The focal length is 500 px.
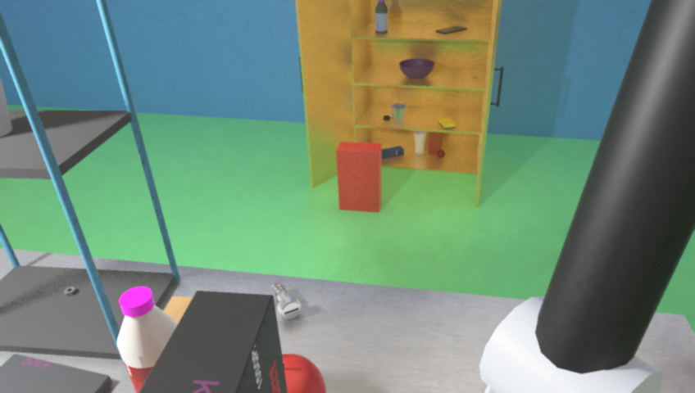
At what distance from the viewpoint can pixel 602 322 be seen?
0.41 metres

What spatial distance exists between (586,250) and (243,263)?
65.31 inches

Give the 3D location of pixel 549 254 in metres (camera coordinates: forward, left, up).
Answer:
(1.919, -0.774, -0.221)

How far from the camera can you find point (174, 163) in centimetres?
271.2

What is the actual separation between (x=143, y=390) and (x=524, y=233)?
6.453ft

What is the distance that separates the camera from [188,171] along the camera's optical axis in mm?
2623

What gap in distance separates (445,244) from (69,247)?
5.061ft

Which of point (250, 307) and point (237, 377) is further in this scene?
point (250, 307)

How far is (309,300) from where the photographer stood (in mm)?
724

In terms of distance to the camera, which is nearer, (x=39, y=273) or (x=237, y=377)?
(x=237, y=377)

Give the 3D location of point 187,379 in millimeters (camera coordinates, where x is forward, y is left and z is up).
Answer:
(258, 83, -94)

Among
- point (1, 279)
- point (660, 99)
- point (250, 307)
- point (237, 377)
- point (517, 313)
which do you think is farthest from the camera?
point (1, 279)

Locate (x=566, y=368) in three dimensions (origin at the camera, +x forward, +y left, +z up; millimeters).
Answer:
(436, -191, -150)

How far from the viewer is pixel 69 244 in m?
2.09

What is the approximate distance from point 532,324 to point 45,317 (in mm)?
637

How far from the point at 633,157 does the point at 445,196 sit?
1.97m

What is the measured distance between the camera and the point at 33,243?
82.93 inches

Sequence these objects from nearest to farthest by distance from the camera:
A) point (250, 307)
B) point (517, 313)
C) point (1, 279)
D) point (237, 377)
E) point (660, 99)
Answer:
point (237, 377), point (250, 307), point (660, 99), point (517, 313), point (1, 279)

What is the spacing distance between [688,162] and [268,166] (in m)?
2.38

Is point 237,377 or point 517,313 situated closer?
point 237,377

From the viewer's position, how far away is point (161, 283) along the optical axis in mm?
750

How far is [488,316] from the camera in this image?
0.68 m

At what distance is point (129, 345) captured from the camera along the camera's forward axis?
49.4cm
